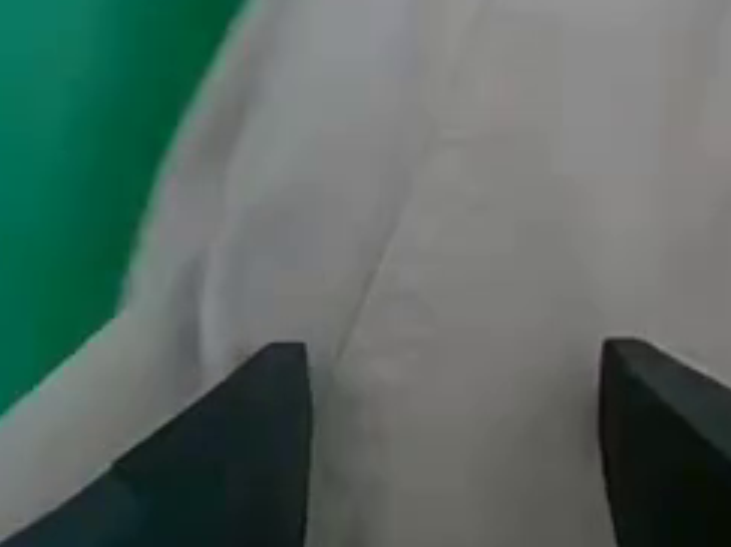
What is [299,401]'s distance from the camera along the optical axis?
0.094 metres

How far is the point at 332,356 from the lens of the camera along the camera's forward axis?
119 mm

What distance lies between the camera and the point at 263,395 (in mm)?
88

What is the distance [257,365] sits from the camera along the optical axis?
0.311ft

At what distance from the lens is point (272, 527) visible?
8.1 centimetres
